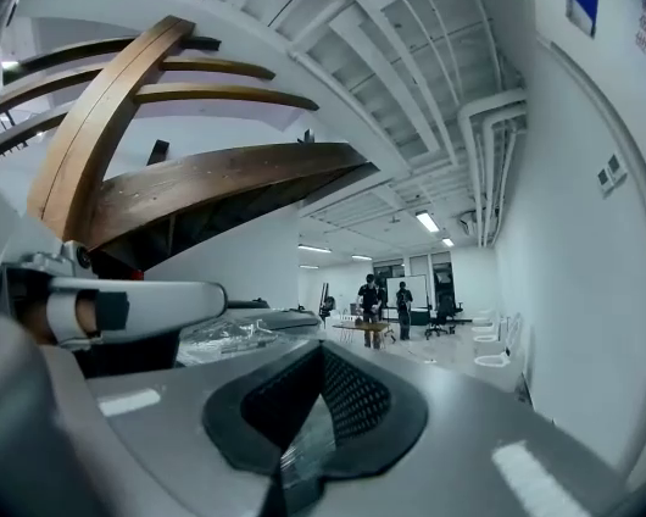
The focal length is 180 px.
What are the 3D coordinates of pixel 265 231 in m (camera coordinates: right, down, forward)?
(-0.691, -0.325, 2.127)

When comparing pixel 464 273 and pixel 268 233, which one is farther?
pixel 464 273

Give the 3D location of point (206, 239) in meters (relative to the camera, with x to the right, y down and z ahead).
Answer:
(-1.108, -0.171, 1.581)

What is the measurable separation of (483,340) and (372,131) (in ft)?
11.763

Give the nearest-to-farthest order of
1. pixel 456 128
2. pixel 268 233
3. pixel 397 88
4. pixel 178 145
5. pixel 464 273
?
pixel 397 88 < pixel 456 128 < pixel 178 145 < pixel 268 233 < pixel 464 273

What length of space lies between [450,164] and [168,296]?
1.981 m

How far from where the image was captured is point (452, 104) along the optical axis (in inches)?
38.56

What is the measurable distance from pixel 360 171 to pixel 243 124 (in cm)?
161.5

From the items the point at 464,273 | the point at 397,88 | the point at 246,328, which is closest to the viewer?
the point at 246,328

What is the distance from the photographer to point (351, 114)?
101.5cm

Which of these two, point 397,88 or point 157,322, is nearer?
point 157,322

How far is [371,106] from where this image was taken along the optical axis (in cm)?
115.6

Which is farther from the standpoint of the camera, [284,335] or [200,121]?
[200,121]

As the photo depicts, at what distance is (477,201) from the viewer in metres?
1.818

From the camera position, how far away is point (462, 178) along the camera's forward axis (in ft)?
5.950

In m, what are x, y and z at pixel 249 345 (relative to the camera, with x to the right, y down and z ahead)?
(-0.257, 0.307, 0.592)

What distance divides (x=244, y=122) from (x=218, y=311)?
2716 millimetres

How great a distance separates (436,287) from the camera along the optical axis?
3.716 meters

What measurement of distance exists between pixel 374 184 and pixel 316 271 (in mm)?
3095

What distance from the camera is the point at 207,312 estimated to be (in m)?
0.099

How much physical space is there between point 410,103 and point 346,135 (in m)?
0.512

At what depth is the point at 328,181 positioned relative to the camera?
2086 millimetres

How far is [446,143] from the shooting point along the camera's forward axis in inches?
42.82
